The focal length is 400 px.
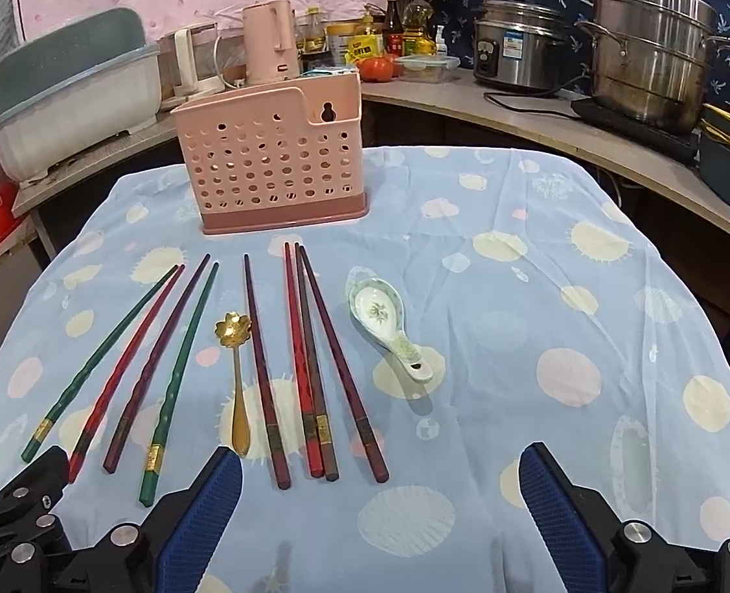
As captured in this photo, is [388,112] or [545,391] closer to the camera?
[545,391]

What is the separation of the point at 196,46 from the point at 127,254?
0.72 meters

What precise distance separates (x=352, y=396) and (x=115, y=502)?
0.17 metres

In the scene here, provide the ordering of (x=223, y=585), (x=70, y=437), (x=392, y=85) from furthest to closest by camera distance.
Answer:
(x=392, y=85) > (x=70, y=437) > (x=223, y=585)

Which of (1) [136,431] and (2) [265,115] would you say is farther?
(2) [265,115]

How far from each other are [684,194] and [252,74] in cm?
105.1

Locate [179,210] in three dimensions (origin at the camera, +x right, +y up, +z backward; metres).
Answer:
(-0.243, 0.117, -0.481)

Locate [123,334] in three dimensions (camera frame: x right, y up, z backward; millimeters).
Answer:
(-210, -27, -303)

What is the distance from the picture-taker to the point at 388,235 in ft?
1.24

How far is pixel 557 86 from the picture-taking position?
2.908ft

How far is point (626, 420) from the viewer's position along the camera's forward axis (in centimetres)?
20.2

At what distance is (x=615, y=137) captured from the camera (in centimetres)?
64.6

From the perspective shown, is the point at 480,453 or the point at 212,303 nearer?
the point at 480,453

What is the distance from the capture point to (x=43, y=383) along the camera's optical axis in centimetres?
26.0

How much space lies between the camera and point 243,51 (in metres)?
1.01

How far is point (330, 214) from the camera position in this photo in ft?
1.36

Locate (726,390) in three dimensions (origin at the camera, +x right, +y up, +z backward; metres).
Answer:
(0.266, -0.059, -0.200)

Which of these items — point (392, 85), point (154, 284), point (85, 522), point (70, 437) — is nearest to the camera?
point (85, 522)

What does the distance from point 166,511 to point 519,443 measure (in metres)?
0.19

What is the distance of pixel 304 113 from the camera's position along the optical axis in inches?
13.59

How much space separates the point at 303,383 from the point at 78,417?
0.18m

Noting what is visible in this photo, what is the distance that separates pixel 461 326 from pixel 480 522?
5.63 inches

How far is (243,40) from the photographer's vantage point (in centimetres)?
93.4
